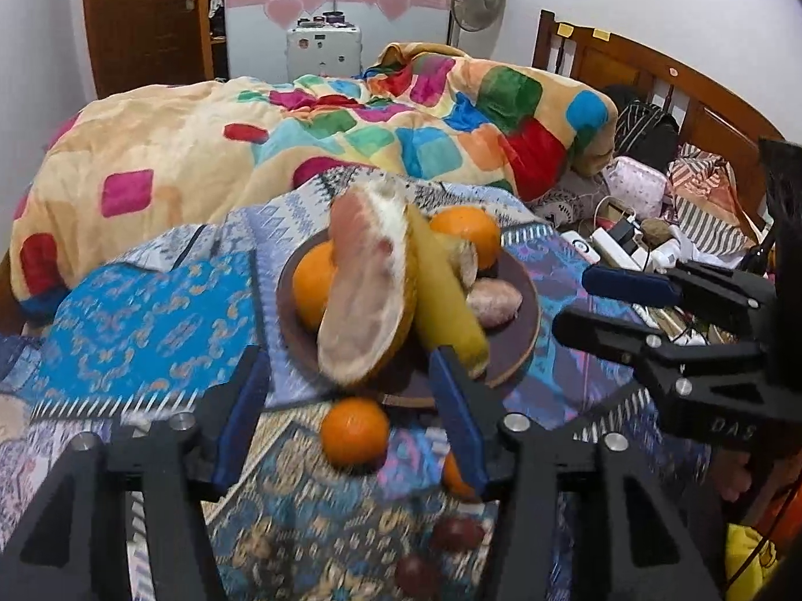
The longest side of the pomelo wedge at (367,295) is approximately 11.1 centimetres.
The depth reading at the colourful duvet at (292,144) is 49.5 centimetres.
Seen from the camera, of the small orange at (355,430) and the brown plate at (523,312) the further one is the brown plate.
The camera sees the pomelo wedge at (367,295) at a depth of 18.3 centimetres.
